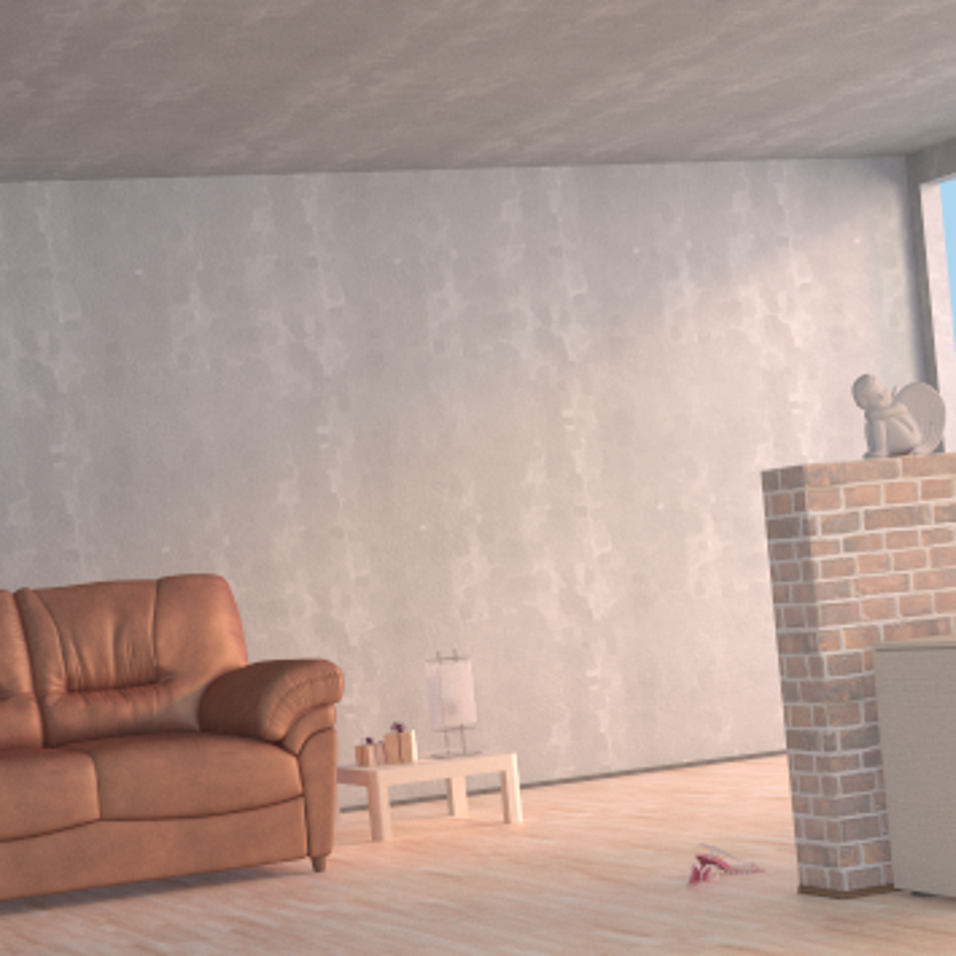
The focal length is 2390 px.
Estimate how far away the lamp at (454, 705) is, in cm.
841.7
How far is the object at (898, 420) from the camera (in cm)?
597.7
